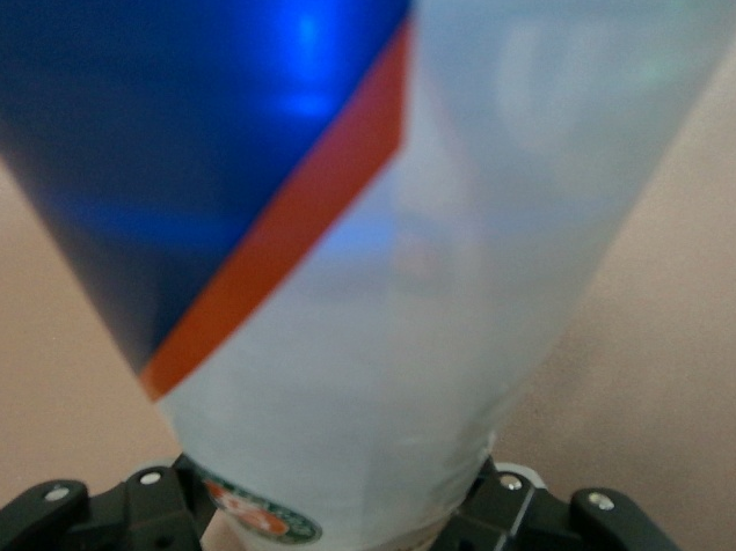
Is it more than 0.26 m from the camera to the spot at pixel (466, 364)?
Answer:
nope
Is it more than 0.05 m from the camera to the spot at pixel (303, 453)?
Answer:
yep
Is it more than 0.24 m from the camera to the spot at pixel (305, 218)?
Answer:
nope
Is it more than 0.1 m from the camera to the spot at pixel (642, 195)?
Answer:
yep
Is it more than 0.27 m from the camera to the spot at pixel (476, 461)?
Answer:
nope
Is it more than 0.1 m from the camera to the spot at pixel (589, 171)?
Answer:
yep
How far does the camera sit from the spot at pixel (46, 168)? I need it in m.
Answer:
about 0.144 m
Q: distance between the spot at pixel (589, 171) and the spot at pixel (476, 461)? I need it in m.
Answer:
about 0.178 m
